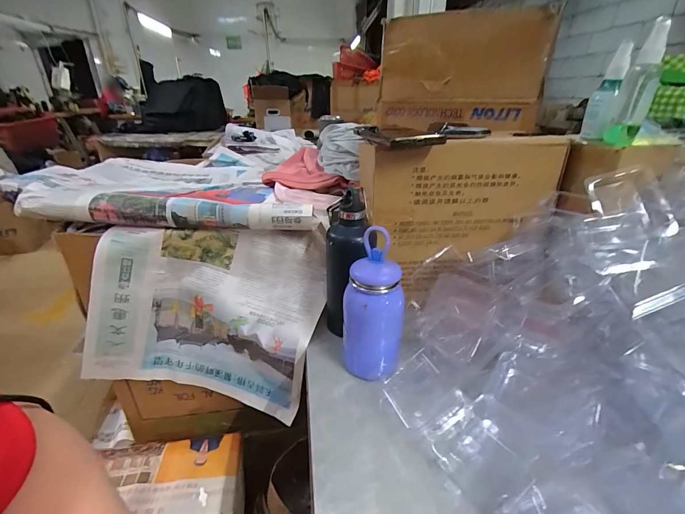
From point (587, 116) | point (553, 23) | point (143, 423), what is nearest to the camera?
point (587, 116)

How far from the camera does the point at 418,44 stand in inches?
27.13

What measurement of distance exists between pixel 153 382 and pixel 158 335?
0.484 ft

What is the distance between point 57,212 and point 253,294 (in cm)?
29.6

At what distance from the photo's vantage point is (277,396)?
1.759ft

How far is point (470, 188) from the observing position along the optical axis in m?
0.491

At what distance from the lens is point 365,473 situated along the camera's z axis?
327mm

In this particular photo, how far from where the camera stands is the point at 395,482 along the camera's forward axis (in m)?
0.319

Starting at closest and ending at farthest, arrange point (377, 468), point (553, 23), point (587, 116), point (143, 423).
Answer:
point (377, 468) < point (587, 116) < point (553, 23) < point (143, 423)

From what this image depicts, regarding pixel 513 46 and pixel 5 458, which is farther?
pixel 513 46

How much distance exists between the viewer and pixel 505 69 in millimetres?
693

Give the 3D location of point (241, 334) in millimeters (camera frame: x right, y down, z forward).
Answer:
(-158, 121, 519)

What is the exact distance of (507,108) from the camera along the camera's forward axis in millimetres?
647

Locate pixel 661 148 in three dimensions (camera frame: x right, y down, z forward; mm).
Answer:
(407, -138, 426)

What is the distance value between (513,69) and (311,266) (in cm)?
59.1

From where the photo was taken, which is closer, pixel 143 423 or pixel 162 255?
pixel 162 255

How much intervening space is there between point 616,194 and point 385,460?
44.4 centimetres

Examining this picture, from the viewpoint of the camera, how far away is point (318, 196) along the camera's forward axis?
537 millimetres

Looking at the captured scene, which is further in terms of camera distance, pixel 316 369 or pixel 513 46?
pixel 513 46

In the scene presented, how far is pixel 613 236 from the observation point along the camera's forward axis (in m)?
0.380

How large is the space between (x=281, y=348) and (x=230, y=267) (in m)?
0.155

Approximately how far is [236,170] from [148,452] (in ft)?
2.210

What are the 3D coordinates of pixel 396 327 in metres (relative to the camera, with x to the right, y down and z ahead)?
(0.068, 0.089, 0.425)
